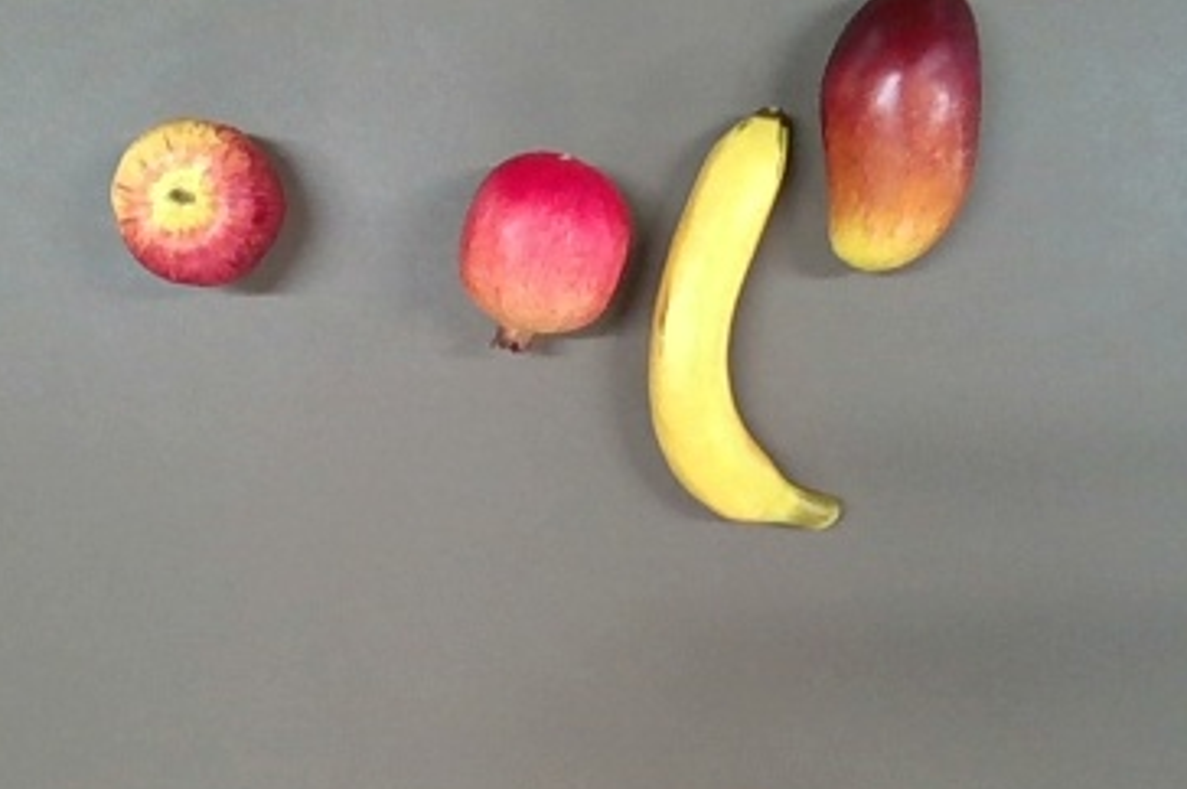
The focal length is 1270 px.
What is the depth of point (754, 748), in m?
0.64
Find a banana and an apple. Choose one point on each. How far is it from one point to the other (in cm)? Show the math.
Banana: at (715, 324), depth ≈ 56.8 cm
Apple: at (194, 203), depth ≈ 54.2 cm
Gap across the image ≈ 23.3 cm
Depth gap = 56.8 - 54.2 = 2.6 cm
Distance = sqrt(gap across the image^2 + depth gap^2) = sqrt(23.3^2 + 2.6^2) = 23.4 cm
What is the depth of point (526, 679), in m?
0.64
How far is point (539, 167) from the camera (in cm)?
53.9
